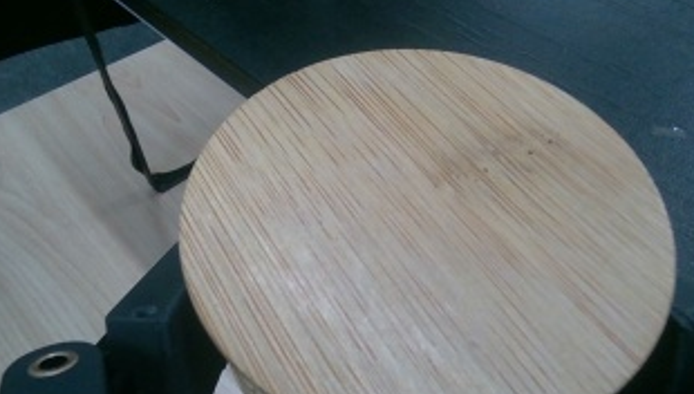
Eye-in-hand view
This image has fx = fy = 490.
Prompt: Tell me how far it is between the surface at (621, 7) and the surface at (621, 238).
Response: About 19.3 centimeters

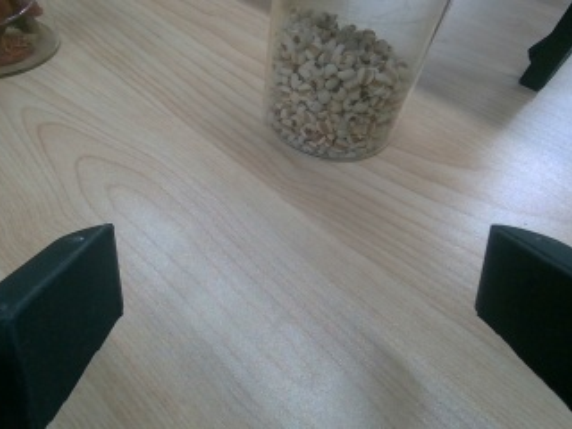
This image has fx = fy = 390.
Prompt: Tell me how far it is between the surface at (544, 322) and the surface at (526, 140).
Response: About 19.3 centimeters

